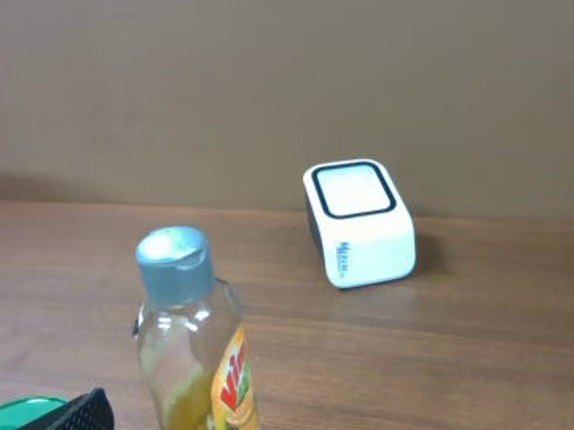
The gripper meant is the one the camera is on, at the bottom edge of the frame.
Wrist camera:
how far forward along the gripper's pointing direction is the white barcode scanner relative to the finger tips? About 14.5 inches, forward only.
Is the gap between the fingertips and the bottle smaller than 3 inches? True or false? False.
